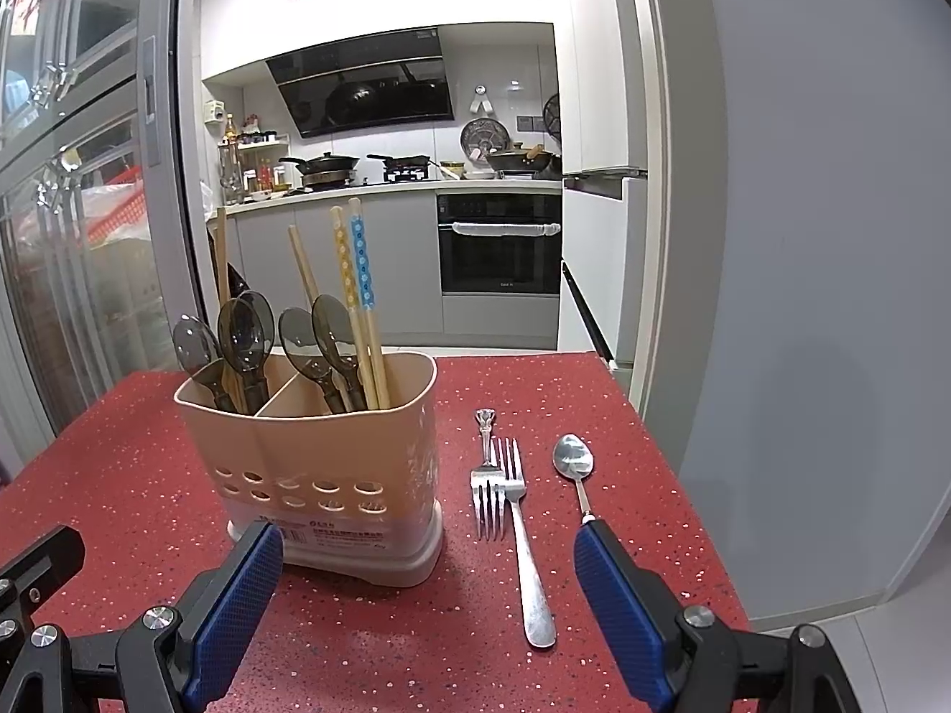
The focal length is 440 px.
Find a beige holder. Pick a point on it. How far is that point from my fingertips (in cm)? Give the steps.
Where the fingertips would meet: at (430, 533), depth ≈ 12.9 cm
Beige holder: at (324, 467), depth ≈ 22.9 cm
Ahead = object depth - fingertip depth = 22.9 - 12.9 = 10.0 cm
Right of the fingertips ≈ -5.5 cm
Down from the fingertips ≈ -0.7 cm
Total distance = sqrt(ahead^2 + right^2 + down^2) = sqrt(10.0^2 + (-5.5)^2 + (-0.7)^2) = 11.4 cm
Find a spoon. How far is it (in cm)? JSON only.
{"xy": [575, 467], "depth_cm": 35.1}
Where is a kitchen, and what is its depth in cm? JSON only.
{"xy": [381, 159], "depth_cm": 186.1}
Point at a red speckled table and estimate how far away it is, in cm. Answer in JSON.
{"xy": [367, 676], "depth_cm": 21.4}
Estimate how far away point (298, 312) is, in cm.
27.2
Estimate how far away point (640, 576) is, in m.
0.085
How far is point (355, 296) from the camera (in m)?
0.274
